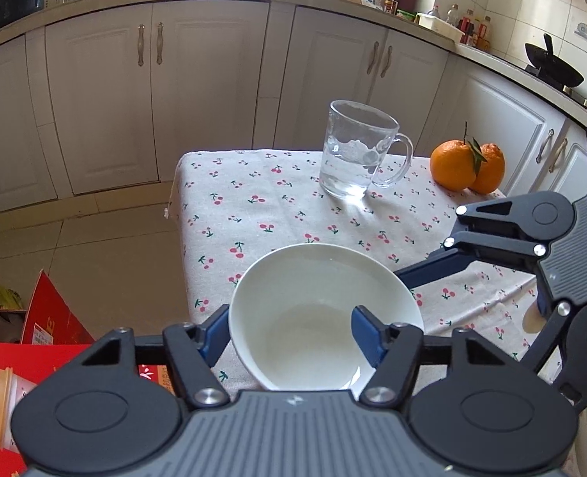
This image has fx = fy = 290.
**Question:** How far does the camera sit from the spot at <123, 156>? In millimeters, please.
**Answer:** 896 mm.

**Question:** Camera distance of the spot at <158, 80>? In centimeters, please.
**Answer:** 76.4 cm.

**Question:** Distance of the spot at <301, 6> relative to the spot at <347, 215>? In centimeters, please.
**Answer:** 84.7 cm.

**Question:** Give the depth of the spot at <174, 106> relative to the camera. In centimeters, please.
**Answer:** 84.9 cm.

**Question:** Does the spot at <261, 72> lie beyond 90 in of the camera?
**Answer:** No.

